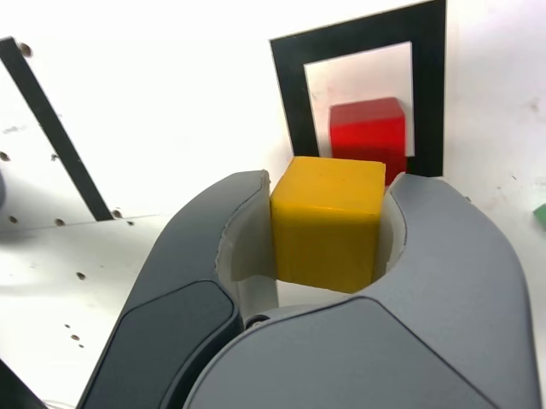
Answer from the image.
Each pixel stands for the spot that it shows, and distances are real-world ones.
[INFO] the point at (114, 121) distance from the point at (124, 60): 4.6 centimeters.
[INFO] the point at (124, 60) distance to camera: 22.1 centimeters.
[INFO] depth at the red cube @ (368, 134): 17.8 centimeters.
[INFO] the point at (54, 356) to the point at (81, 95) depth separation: 20.3 centimeters.
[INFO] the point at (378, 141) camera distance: 17.9 centimeters.
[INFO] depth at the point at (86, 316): 38.0 centimeters.
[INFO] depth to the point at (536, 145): 20.5 centimeters.
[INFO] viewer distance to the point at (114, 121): 24.5 centimeters.
